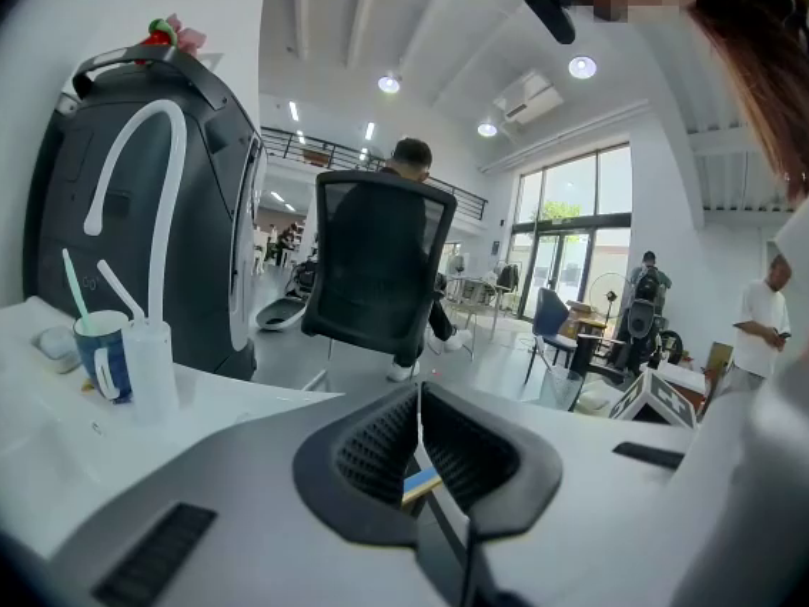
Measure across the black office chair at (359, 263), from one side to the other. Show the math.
Physical size ≈ 44.2 cm
Edges: (319, 253), (433, 281)
Size in pixels = √((433 − 319)² + (281 − 253)²) = 117 px
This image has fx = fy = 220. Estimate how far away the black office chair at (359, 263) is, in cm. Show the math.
Depth = focal length × physical size / size in pixels = 220 × 44.2 / 117 = 83.1 cm
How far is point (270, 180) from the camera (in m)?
4.591
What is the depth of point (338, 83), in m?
4.321
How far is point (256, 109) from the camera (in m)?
2.111
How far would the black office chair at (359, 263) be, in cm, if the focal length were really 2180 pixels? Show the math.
Depth = focal length × physical size / size in pixels = 2180 × 44.2 / 117 = 823.6 cm
